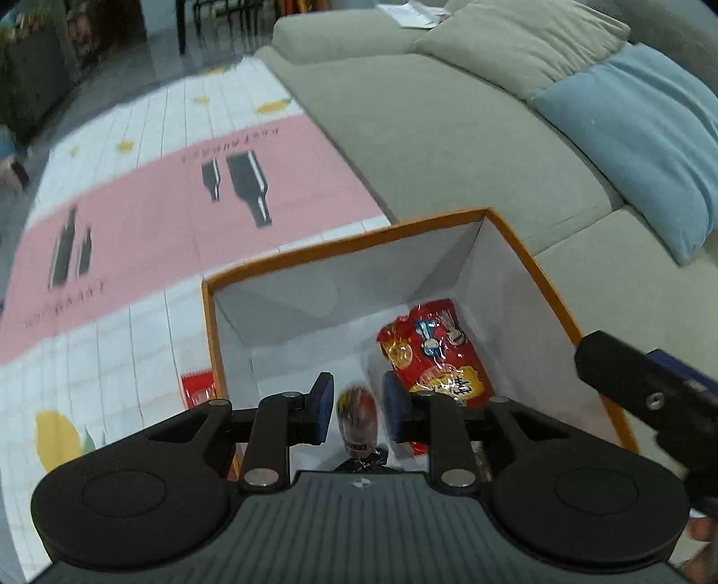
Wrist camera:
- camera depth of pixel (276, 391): 10.4 inches
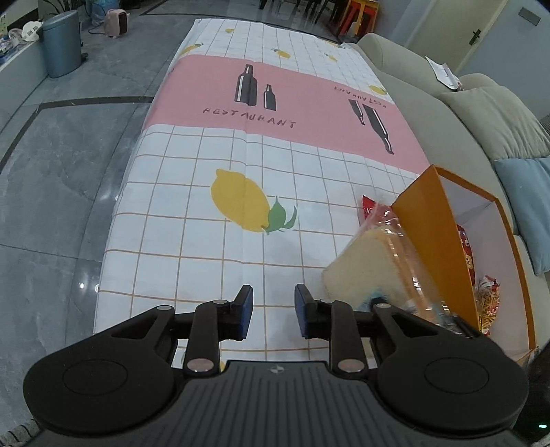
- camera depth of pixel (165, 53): 46.3 inches
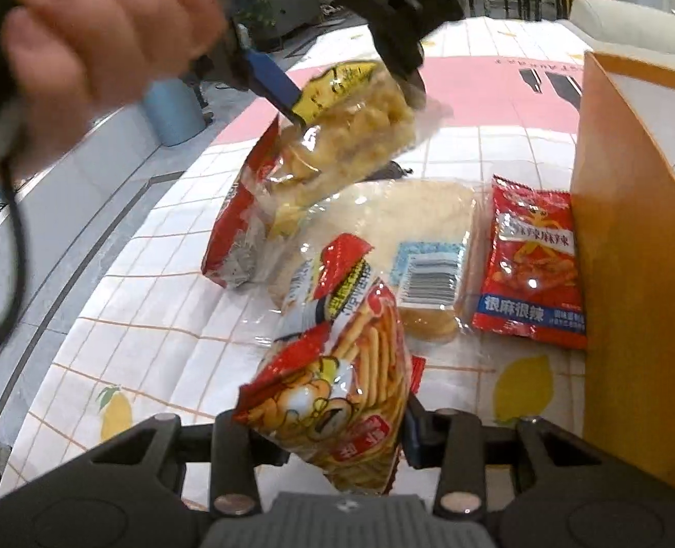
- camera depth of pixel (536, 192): 9.7 inches
